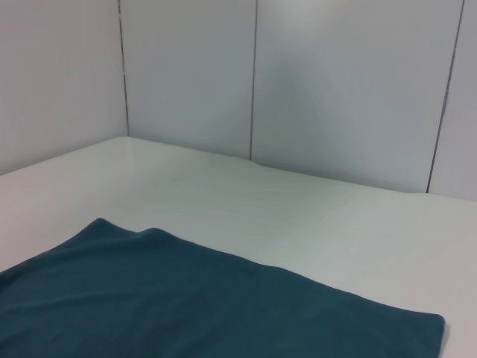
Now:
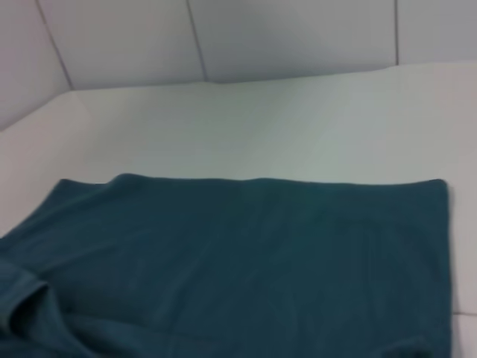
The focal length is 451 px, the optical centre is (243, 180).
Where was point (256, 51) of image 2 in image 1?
[301, 146]
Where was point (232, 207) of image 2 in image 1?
[244, 287]
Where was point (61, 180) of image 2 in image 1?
[99, 219]
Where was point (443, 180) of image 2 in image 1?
[441, 317]
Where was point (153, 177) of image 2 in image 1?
[180, 239]
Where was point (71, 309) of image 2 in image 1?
[78, 343]
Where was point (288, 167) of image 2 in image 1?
[303, 263]
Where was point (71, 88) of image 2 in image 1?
[127, 134]
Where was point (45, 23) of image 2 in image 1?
[123, 74]
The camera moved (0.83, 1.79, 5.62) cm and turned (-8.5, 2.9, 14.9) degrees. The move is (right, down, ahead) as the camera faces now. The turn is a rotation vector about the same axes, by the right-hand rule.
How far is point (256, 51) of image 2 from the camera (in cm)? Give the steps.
In image 1: (301, 146)
Lens distortion: small
With the camera's turn undone = (301, 146) rotated by (8.5, -2.9, -14.9) degrees = (260, 67)
Disparity in y = 67 - 51 = 16 px
Pixels from centre = 67 - 180 = -113 px
Depth = (focal length * move down - pixels from centre * move ahead) / disparity = (451 * 1.79 - (-113) * 5.62) / 16 = (807.29 - (-635.06)) / 16 = 1442.35 / 16 = 90.1 cm
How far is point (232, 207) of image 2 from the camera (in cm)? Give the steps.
In image 1: (244, 287)
Lens distortion: small
With the camera's turn undone = (244, 287) rotated by (8.5, -2.9, -14.9) degrees = (240, 218)
Disparity in y = 218 - 207 = 11 px
Pixels from centre = 218 - 180 = 38 px
Depth = (focal length * move down - pixels from centre * move ahead) / disparity = (451 * 1.79 - 38 * 5.62) / 11 = (807.29 - 213.56) / 11 = 593.73 / 11 = 54.0 cm
